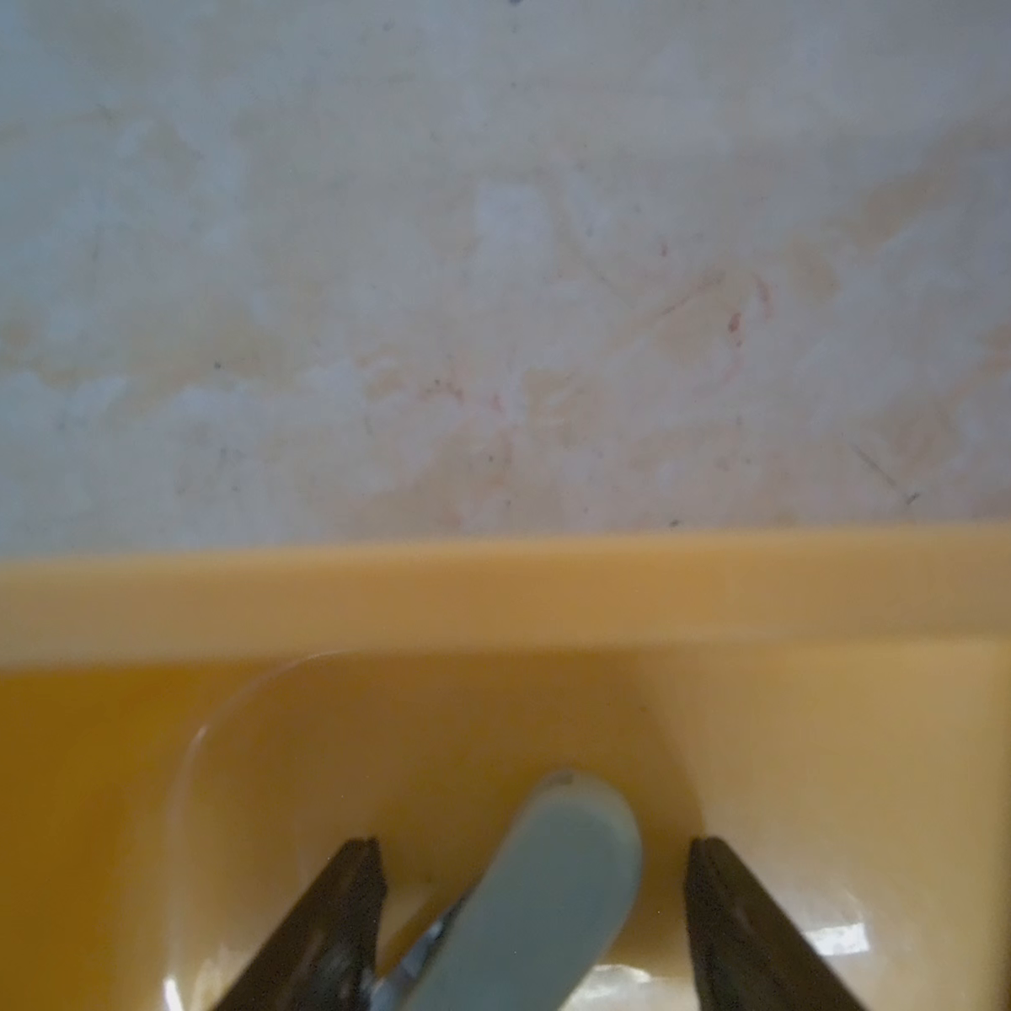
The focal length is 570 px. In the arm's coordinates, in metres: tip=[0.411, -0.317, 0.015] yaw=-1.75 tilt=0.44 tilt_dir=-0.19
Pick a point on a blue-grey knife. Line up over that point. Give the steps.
Blue-grey knife: pixel (553, 912)
Spot straight below the gripper: (506, 840)
Offset right in the picture: about 0.006 m
Offset up in the picture: about -0.001 m
Picture right, in the arm's axes = (cos(yaw), sin(yaw)) = (cos(-1.75), sin(-1.75)) = (-0.178, -0.984)
Picture up, in the arm's axes = (-sin(yaw), cos(yaw)) = (0.984, -0.178)
Move = offset right * picture right + offset up * picture up = 0.006 * (-0.178, -0.984) + (-0.001) * (0.984, -0.178) = (-0.002, -0.006) m
Target = tip + move = (0.411, -0.317) + (-0.002, -0.006) = (0.409, -0.323) m
Length of the move = sqrt((-0.002)^2 + (-0.006)^2) = 0.006 m
Lined up to begin with (within 0.02 m)? 0.006 < 0.02, so yes
